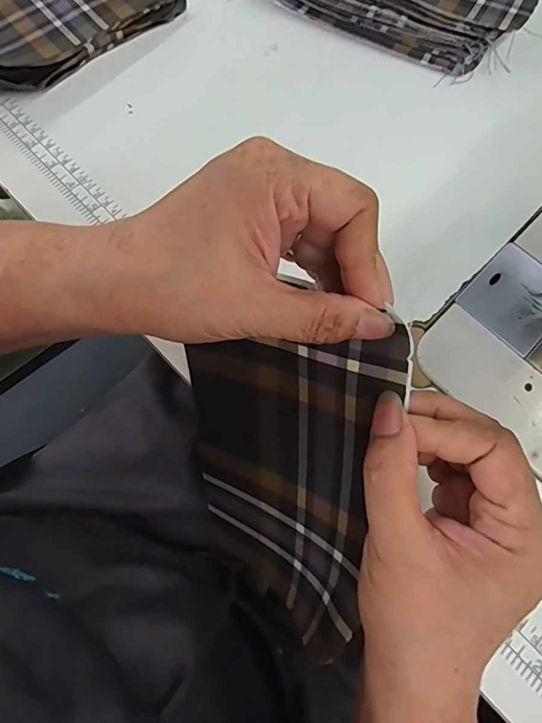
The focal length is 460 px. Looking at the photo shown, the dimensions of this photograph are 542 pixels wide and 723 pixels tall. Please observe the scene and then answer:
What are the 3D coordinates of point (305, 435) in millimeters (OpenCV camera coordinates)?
(18, 38, 244)

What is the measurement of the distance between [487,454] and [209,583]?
0.858ft

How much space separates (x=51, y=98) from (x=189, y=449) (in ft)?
0.950

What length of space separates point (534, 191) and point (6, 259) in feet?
1.109

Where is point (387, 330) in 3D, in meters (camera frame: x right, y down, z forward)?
(0.048, -0.013, 0.188)

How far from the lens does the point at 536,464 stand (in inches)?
10.69

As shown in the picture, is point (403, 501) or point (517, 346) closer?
point (403, 501)

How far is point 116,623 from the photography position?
0.279m

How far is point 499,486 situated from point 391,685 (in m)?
0.088

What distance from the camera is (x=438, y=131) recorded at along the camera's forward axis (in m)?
0.339

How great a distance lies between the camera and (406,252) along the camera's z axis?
0.312 m

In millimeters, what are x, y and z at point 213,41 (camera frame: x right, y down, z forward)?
(-47, -264, 369)

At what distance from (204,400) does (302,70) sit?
27.4cm

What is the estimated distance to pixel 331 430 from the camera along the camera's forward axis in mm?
230

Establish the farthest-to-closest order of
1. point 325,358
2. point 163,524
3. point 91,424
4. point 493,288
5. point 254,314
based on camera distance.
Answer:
point 91,424 > point 163,524 > point 493,288 > point 325,358 > point 254,314

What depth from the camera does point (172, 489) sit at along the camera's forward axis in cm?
35.0

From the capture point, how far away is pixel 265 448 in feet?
0.876

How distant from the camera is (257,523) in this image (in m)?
0.296

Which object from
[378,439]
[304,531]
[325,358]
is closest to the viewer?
[378,439]

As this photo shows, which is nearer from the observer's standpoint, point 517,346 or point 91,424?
point 517,346

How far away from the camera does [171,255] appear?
0.161 m

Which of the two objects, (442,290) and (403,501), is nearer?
(403,501)

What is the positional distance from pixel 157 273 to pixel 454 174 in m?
0.264
